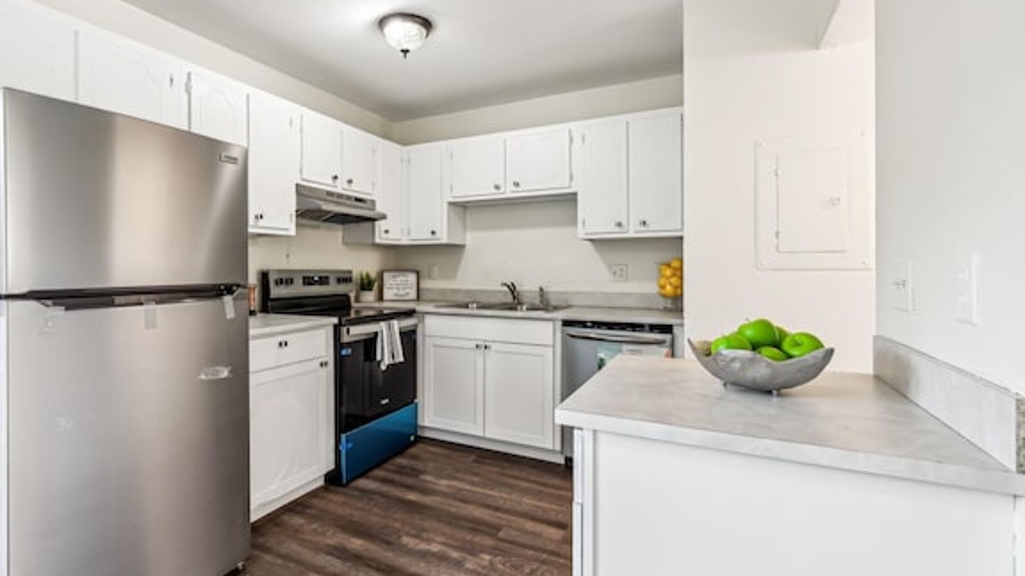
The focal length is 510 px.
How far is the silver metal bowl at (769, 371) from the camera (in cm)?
106.2
